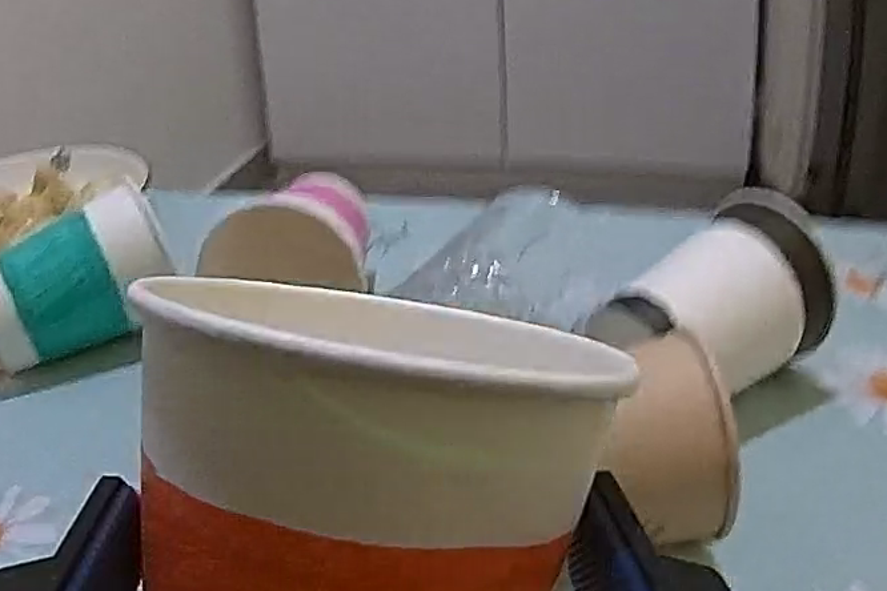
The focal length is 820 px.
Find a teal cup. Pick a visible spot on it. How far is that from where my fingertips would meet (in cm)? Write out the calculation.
Where the fingertips would meet: pixel (354, 515), depth ~ 12.9 cm
Teal cup: pixel (67, 292), depth ~ 35.5 cm
Ahead = object depth - fingertip depth = 35.5 - 12.9 = 22.6 cm
Right of the fingertips ~ -12.8 cm
Down from the fingertips ~ -3.6 cm
Total distance = sqrt(ahead**2 + right**2 + down**2) = sqrt(22.6**2 + (-12.8)**2 + (-3.6)**2) = 26.2 cm
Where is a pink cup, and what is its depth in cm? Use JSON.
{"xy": [293, 245], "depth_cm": 34.6}
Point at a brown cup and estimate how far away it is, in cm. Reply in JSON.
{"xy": [679, 458], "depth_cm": 21.3}
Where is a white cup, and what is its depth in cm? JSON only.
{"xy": [739, 292], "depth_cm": 28.0}
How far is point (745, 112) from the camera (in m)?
1.44
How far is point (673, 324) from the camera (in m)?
0.27
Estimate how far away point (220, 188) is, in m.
1.64
